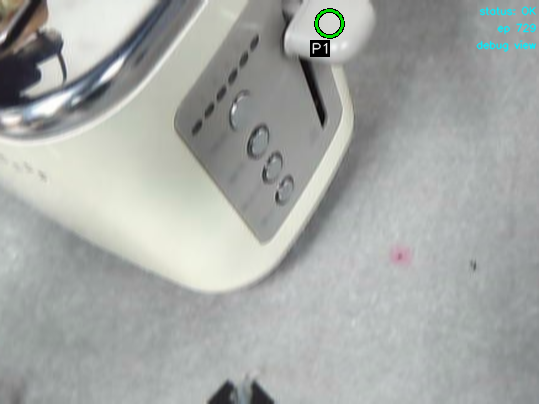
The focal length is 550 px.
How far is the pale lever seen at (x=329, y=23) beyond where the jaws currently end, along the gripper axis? About 4.0 inches along the axis.
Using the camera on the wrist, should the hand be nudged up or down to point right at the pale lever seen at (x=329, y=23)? Needs to go up.
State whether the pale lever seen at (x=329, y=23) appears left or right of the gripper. My answer: right.
